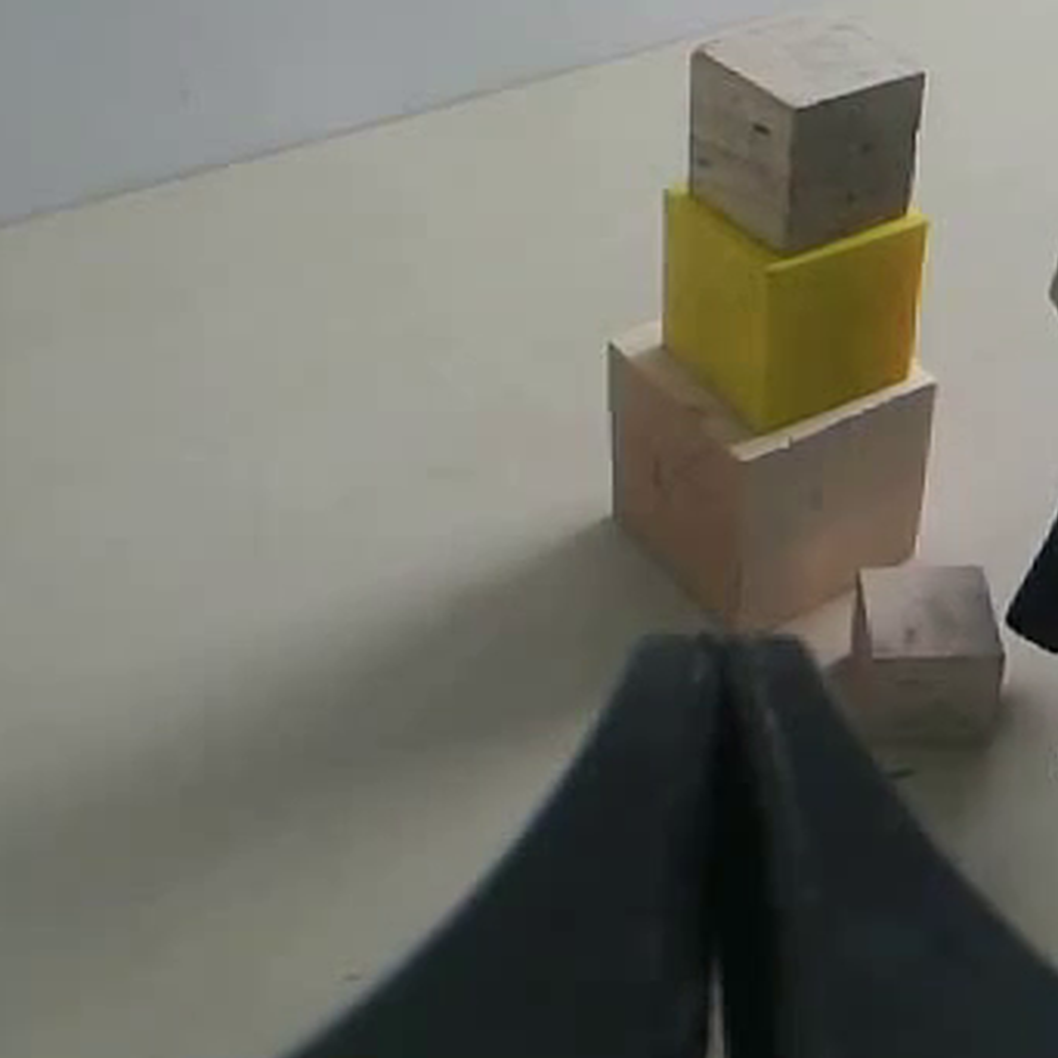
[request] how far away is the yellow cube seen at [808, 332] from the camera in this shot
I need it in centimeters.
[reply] 46.3 cm
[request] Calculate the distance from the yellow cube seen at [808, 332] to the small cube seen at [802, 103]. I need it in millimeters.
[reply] 76 mm
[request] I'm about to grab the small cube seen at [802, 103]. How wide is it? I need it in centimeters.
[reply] 6.7 cm
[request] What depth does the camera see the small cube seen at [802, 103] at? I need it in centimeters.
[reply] 42.0 cm
